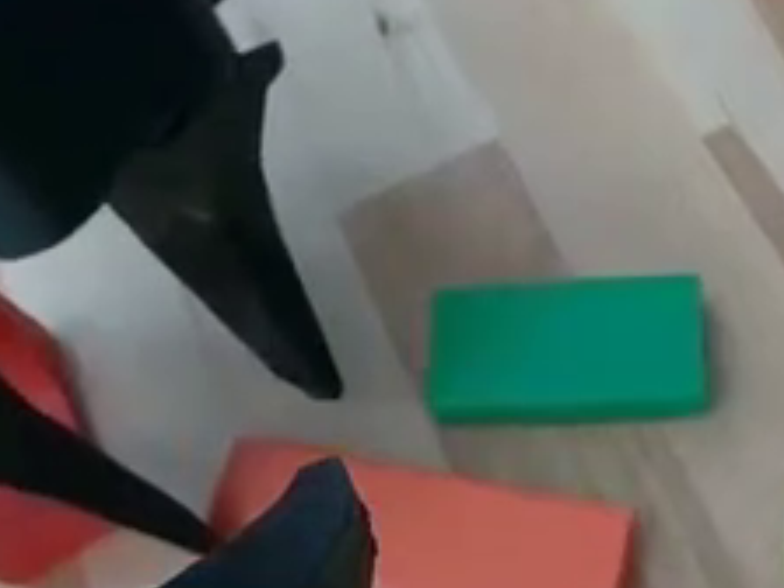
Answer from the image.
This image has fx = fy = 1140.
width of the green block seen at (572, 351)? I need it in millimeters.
32mm

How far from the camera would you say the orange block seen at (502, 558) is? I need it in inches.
9.1in

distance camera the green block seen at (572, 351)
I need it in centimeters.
24.7cm

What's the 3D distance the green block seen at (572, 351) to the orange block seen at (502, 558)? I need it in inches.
1.9in

